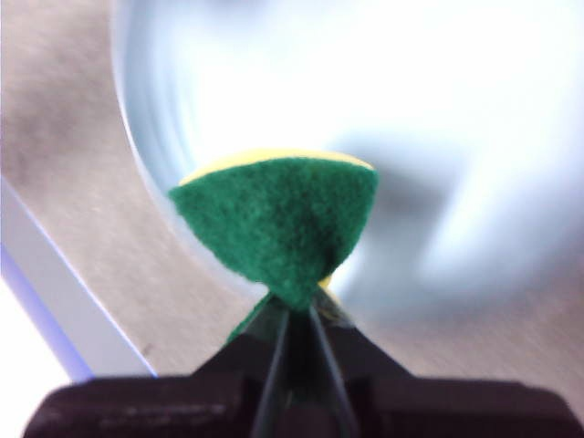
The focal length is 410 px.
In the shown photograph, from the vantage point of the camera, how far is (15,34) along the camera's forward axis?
14.16 inches

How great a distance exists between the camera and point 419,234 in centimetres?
23.9

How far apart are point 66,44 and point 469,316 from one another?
14.36 inches

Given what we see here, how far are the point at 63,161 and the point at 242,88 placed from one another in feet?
0.51

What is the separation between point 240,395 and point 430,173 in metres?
0.21

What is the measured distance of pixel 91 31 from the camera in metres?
0.34

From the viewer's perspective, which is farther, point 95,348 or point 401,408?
point 95,348

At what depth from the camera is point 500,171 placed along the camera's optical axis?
9.11 inches

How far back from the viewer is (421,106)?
24.7 cm

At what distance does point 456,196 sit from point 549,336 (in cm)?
8.6

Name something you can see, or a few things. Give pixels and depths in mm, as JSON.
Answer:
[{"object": "plate", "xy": [438, 109], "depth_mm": 244}, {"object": "squeezed cloth", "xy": [278, 213], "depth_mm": 115}]

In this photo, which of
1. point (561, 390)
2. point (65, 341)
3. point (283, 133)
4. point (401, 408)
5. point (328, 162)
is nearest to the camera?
point (401, 408)

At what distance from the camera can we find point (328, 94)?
26.2 cm

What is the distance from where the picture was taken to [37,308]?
29.5 cm

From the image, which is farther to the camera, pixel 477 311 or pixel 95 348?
pixel 95 348

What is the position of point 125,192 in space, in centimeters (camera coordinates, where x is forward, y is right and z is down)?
(29.7, -12.5, -1.9)

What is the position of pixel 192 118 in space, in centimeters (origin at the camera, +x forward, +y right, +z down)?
(28.0, -7.3, -6.8)

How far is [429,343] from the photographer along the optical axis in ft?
0.75
